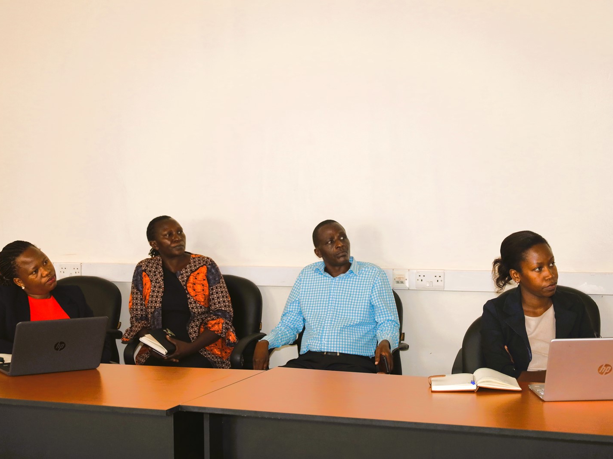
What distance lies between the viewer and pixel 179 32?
3834mm

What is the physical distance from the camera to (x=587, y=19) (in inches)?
122

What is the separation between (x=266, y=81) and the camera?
365 centimetres

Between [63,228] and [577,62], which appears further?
[63,228]

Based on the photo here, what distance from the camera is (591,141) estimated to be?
121 inches

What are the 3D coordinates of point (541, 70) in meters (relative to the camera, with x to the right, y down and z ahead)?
(1.30, -0.88, 3.15)

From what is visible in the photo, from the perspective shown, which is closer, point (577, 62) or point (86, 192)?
point (577, 62)

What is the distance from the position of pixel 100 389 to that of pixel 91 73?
2.70 m

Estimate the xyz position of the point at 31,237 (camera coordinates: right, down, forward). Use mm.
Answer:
(-1964, 58, 4153)

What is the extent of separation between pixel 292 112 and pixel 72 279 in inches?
70.3

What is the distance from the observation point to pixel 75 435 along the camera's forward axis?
1910mm

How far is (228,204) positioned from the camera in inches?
147

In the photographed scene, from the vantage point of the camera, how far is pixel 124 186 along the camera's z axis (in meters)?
3.95

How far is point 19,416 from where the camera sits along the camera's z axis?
1984 millimetres

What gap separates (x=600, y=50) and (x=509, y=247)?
4.42 ft

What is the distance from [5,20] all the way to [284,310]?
2.99m

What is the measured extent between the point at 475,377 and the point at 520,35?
2113 mm

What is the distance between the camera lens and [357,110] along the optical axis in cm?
347

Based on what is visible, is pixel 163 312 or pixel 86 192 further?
pixel 86 192

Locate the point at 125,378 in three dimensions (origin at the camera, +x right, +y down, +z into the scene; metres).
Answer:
(-0.69, 0.57, 2.22)

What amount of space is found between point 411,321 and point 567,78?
1623mm
